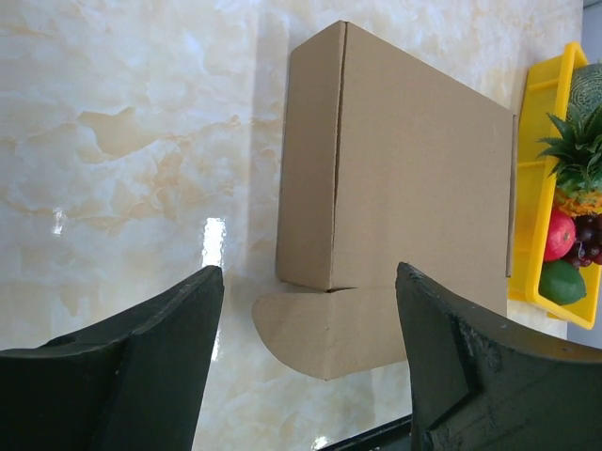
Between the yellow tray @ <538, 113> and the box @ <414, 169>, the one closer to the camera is the box.
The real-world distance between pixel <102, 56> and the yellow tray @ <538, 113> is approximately 54.3 cm.
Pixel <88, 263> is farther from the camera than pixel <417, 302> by 9.5 cm.
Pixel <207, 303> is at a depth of 12.6 cm.
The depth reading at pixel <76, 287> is 20.9 cm.
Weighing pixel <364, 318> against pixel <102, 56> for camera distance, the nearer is pixel <102, 56>.
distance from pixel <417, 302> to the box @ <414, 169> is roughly 19.3 cm
